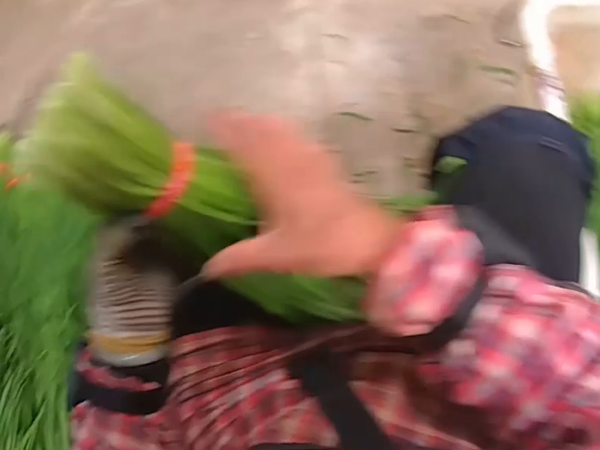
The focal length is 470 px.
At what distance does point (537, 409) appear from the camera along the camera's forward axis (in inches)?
9.96

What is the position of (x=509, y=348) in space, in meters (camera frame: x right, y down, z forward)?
(0.127, 0.079, 0.263)

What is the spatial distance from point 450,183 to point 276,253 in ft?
0.80

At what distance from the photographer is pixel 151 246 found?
1.219ft

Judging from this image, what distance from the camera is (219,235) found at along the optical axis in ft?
1.13

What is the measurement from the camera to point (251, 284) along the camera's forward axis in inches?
15.75

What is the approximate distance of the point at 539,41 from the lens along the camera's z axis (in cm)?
52.1

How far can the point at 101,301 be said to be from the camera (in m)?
0.33

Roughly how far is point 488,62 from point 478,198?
574 mm

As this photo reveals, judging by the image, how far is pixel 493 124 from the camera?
1.450 ft

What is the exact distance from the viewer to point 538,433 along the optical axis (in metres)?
0.25

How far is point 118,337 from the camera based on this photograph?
33.8 centimetres

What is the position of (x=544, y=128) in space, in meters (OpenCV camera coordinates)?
(0.246, -0.099, 0.424)

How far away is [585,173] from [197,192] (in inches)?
14.69

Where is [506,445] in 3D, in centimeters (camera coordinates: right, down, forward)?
(13.5, 15.5, 27.6)

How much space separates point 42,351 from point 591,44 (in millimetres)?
1106

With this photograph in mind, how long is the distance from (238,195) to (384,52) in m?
0.75
